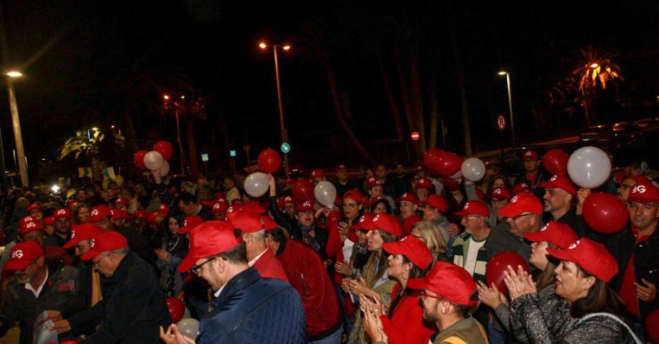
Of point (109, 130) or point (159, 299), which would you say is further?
point (109, 130)

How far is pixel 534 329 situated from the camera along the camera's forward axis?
318cm

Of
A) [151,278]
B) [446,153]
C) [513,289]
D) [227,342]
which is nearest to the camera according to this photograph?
[227,342]

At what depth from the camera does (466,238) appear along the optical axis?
5707 millimetres

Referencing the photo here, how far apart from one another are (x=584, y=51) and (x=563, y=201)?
54.7 meters

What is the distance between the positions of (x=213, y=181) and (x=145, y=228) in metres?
7.56

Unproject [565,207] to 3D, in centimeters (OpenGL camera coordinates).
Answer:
(282, -42, -602)

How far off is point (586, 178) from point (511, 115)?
22.8m

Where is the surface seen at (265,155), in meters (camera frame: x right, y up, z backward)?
(-1.26, 0.33, -9.89)

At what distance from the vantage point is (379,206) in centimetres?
681

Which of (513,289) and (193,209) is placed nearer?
(513,289)

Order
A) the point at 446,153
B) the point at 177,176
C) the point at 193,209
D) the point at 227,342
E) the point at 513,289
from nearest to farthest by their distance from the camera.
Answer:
1. the point at 227,342
2. the point at 513,289
3. the point at 193,209
4. the point at 446,153
5. the point at 177,176

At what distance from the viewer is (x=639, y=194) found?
193 inches

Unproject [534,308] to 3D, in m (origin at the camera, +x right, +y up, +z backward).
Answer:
(1.32, -0.88, -3.25)

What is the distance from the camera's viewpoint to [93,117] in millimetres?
30688

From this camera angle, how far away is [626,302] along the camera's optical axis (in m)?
4.41

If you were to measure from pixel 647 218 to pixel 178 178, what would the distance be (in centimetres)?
2350

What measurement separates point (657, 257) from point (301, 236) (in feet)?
13.5

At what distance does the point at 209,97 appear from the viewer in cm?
4819

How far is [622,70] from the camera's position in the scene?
57969mm

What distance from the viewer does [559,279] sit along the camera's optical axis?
3242 millimetres

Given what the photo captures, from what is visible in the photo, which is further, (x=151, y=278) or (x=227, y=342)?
(x=151, y=278)

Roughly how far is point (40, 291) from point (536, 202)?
511 cm
